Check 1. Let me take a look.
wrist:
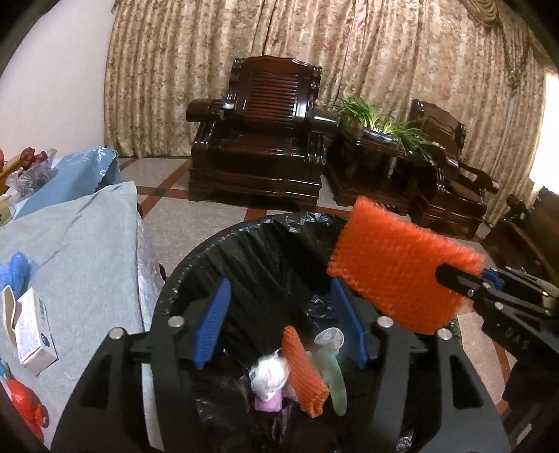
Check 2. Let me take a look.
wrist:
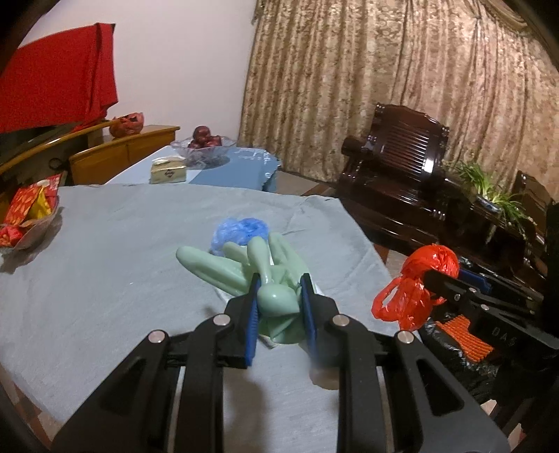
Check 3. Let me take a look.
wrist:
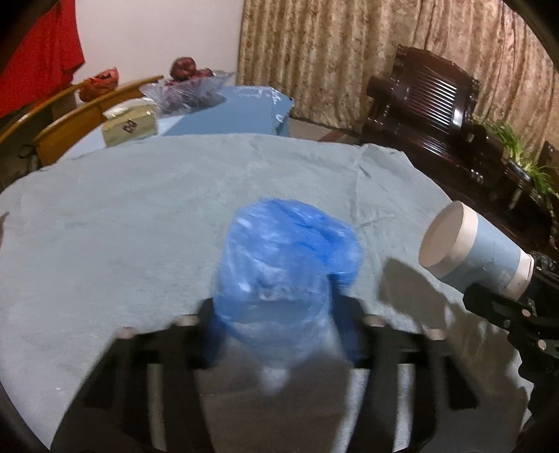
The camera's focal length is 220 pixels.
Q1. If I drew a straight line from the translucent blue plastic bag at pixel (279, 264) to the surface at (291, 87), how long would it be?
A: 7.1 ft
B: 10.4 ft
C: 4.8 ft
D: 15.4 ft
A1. A

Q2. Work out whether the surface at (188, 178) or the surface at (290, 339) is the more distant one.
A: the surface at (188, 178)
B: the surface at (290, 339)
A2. A

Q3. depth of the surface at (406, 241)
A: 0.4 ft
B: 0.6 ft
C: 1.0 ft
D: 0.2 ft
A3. B

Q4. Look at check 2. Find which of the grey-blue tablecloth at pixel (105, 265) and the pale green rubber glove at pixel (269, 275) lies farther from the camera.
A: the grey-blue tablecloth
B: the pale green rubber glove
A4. A

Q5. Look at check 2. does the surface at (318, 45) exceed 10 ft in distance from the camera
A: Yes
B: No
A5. B

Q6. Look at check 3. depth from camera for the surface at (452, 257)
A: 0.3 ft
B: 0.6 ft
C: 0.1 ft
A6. A

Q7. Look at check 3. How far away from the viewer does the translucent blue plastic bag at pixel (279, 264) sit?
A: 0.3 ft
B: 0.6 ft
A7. A

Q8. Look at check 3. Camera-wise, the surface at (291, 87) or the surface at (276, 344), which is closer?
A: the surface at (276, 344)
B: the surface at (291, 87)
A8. A

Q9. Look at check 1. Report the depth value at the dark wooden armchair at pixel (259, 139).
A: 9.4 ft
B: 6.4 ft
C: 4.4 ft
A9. C

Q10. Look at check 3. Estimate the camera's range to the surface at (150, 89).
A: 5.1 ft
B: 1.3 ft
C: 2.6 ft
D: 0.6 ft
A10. B

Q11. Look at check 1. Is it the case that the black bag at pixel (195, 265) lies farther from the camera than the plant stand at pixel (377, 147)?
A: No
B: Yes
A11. A

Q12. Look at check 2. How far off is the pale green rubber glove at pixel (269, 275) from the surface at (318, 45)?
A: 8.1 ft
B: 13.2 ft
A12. A

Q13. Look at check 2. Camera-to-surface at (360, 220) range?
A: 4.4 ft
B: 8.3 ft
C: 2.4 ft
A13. A

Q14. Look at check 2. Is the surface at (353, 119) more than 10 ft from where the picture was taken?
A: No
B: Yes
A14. A

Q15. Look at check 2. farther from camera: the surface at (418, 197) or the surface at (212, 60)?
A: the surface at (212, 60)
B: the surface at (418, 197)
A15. A

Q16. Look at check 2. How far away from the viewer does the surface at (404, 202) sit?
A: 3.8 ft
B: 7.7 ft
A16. A

